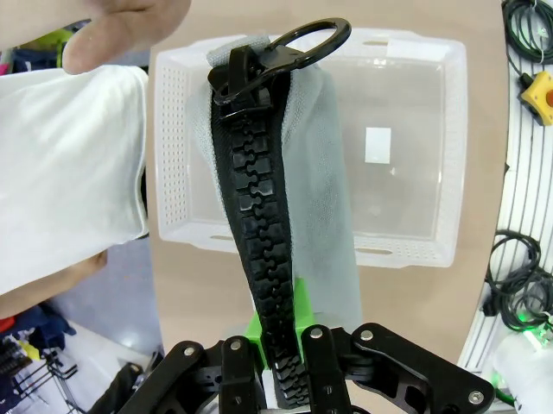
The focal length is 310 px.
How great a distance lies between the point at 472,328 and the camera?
0.557 metres

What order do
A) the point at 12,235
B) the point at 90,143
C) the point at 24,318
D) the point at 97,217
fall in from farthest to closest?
1. the point at 24,318
2. the point at 97,217
3. the point at 90,143
4. the point at 12,235

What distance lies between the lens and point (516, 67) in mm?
425

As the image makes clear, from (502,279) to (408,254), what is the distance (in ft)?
1.088

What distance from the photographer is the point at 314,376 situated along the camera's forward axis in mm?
84

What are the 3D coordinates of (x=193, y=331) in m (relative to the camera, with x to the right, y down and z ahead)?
(-0.170, 0.242, 0.587)

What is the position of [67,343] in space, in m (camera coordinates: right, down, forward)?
(-1.963, 1.232, 2.279)

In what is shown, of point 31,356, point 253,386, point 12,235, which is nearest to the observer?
point 253,386

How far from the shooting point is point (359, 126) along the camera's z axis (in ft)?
1.394

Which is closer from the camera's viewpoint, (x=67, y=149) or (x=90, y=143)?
(x=67, y=149)

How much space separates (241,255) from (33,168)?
0.474 metres

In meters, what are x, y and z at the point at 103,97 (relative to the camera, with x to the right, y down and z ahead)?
(-0.331, -0.218, 0.503)

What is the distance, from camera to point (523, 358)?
44.7 cm

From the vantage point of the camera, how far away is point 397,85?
0.397 m

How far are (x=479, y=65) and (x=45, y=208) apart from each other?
713mm

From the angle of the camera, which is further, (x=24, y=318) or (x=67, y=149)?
(x=24, y=318)

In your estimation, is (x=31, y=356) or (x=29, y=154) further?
(x=31, y=356)

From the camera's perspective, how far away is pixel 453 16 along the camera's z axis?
0.349m

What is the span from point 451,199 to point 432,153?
79 mm

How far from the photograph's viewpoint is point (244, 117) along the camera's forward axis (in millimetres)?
105

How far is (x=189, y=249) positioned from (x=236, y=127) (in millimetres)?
475

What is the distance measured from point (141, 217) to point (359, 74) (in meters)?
0.505

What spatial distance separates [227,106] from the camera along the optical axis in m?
0.104
